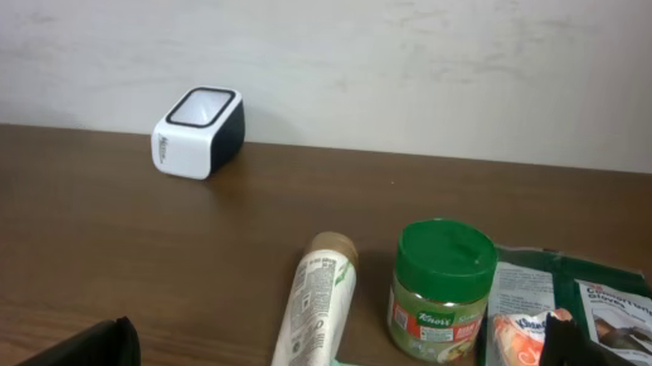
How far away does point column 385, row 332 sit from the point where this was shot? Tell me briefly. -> 31.1 centimeters, roughly.
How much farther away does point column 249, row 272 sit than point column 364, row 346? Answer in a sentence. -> I'd say 7.3 centimeters.
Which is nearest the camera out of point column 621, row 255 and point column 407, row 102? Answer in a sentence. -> Point column 621, row 255 sits closer.
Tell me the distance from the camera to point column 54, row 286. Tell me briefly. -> About 35.0 centimeters.
